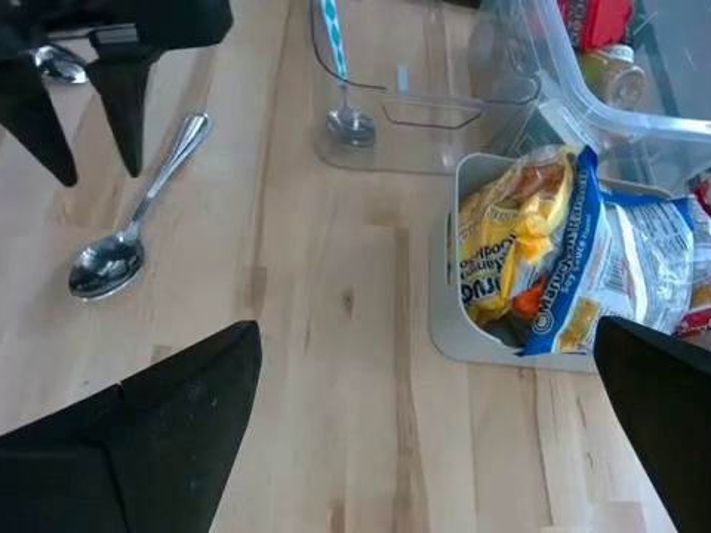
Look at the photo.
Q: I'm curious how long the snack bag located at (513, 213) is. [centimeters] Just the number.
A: 11.6
